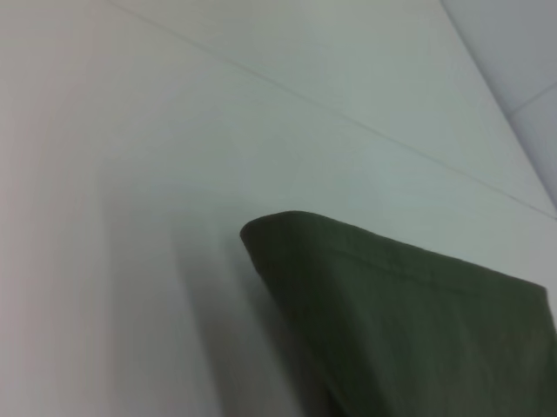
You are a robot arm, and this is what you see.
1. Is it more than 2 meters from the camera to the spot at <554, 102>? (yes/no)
no
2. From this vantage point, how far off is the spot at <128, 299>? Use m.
approx. 0.208 meters
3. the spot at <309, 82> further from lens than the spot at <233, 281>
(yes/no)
yes
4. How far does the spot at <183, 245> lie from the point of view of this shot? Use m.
approx. 0.243 meters
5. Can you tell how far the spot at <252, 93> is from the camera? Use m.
approx. 0.360 meters
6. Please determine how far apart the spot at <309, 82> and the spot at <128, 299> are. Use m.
approx. 0.276 meters
